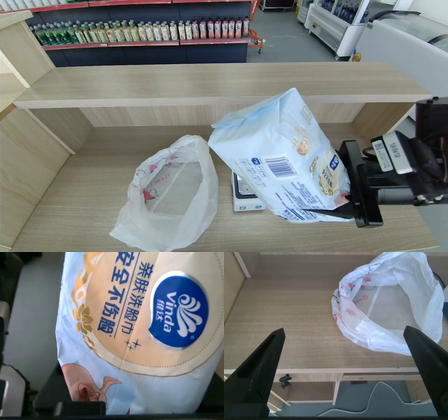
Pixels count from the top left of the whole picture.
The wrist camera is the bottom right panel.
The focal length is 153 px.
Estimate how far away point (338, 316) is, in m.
0.389
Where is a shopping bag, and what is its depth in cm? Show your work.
Location: (427, 298)
Opposite edges: (341, 331), (439, 283)
Size in pixels = sqrt((439 - 341)**2 + (331 - 283)**2) = 109 px
Actual size ~ 25.5 cm
Distance from the camera = focal length * actual size / size in pixels = 153 * 25.5 / 109 = 35.8 cm
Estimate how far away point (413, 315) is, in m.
0.427
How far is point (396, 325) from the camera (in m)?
0.410
